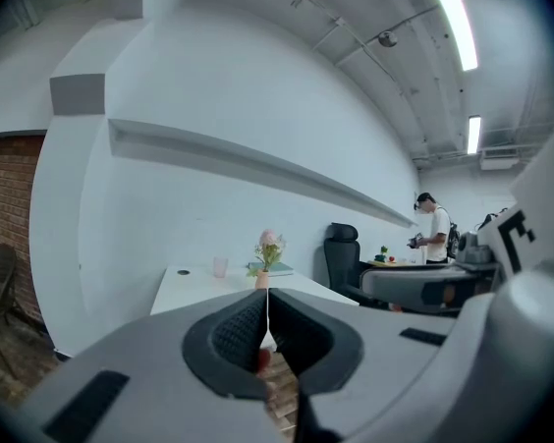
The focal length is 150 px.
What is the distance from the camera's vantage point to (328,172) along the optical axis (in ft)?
3.74

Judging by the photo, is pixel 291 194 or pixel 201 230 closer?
pixel 201 230

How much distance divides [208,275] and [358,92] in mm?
2722

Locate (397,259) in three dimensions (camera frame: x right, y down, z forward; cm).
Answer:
(256.3, 83.5, 268.4)

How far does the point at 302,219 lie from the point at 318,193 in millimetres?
311

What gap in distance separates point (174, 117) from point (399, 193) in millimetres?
3148

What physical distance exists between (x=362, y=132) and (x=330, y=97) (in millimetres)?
617

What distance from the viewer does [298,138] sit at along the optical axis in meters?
0.97

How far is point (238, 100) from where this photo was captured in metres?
0.72

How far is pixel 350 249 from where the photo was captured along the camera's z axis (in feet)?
4.48

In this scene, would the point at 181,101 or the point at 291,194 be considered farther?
the point at 291,194

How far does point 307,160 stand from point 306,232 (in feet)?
1.89

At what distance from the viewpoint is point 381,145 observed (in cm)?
181.5

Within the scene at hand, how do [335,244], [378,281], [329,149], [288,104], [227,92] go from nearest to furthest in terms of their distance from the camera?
[378,281]
[227,92]
[288,104]
[329,149]
[335,244]

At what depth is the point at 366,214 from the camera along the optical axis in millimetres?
1798

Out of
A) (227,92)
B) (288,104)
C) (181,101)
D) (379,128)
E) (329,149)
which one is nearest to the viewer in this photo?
(181,101)

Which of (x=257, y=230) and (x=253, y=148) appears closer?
(x=253, y=148)

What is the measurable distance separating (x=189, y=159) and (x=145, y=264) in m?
0.67

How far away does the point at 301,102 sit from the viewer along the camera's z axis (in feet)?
3.22

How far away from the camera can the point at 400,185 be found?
2260 mm

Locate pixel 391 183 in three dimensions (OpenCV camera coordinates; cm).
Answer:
(178.7, -57.0, 197.1)

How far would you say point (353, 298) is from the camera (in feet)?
2.76

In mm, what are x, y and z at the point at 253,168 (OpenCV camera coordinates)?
(-157, -367, 972)
